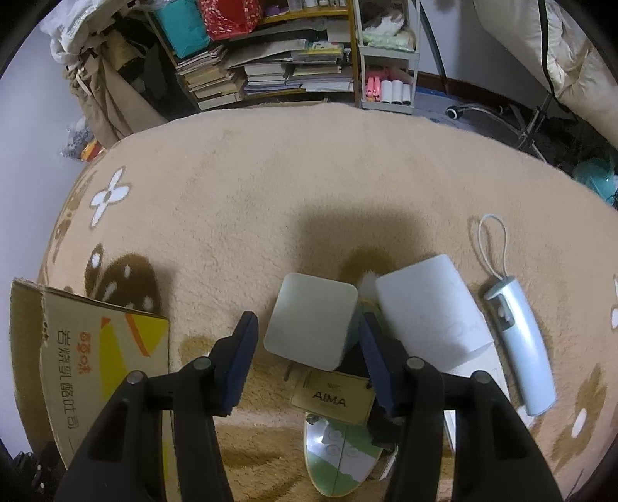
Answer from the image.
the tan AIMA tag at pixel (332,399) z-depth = 11.9 cm
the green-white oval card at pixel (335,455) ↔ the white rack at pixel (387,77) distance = 103.5 cm
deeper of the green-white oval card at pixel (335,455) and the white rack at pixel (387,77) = the white rack
